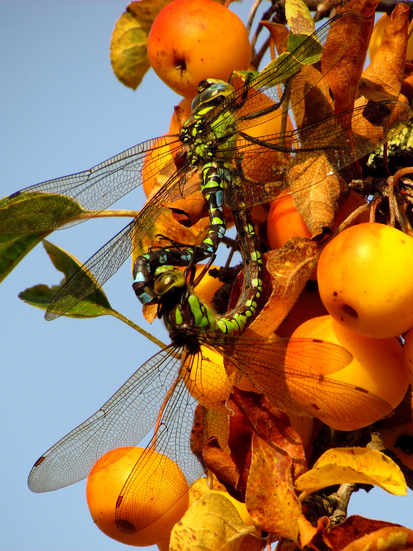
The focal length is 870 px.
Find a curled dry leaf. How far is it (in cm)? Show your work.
Pixel: (266, 461)
Endpoints: (247, 391), (284, 536)
Apparent size = √((284 - 247)² + (536 - 391)²) = 150 px
Physical size ≈ 3.4 cm
Depth = focal length × physical size / apparent size = 870 × 3.4 / 150 = 19.7 cm
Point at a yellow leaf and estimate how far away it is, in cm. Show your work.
Pixel: (353, 472)
Endpoints: (295, 480), (400, 470)
Apparent size = √((400 - 295)² + (480 - 470)²) = 105 px
Physical size ≈ 2.2 cm
Depth = focal length × physical size / apparent size = 870 × 2.2 / 105 = 18.2 cm
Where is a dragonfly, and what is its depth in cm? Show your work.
Pixel: (177, 401)
Endpoints: (31, 473), (339, 346)
Apparent size = √((339 - 31)² + (473 - 346)²) = 333 px
Physical size ≈ 8.4 cm
Depth = focal length × physical size / apparent size = 870 × 8.4 / 333 = 21.9 cm
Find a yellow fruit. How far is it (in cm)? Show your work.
Pixel: (363, 366)
Endpoints: (308, 320), (399, 403)
Apparent size = √((399 - 308)² + (403 - 320)²) = 123 px
Physical size ≈ 2.8 cm
Depth = focal length × physical size / apparent size = 870 × 2.8 / 123 = 19.8 cm
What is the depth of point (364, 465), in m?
0.183
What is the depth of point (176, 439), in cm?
22.6
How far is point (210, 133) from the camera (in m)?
0.248
